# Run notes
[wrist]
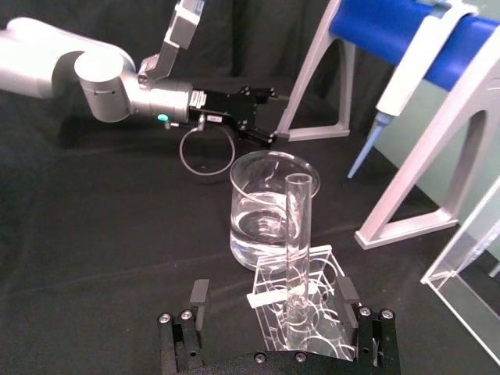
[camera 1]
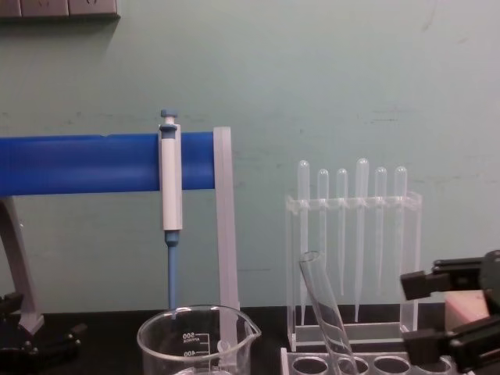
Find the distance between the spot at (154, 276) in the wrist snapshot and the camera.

approx. 360 mm

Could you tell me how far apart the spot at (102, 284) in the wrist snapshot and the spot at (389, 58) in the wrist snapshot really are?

approx. 446 mm

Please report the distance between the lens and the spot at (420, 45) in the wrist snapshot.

approx. 324 mm

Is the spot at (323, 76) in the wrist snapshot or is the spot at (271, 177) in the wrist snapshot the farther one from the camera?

the spot at (323, 76) in the wrist snapshot

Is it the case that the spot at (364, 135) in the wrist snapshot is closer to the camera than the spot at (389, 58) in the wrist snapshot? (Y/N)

N

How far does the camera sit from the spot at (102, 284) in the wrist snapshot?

approx. 346 mm

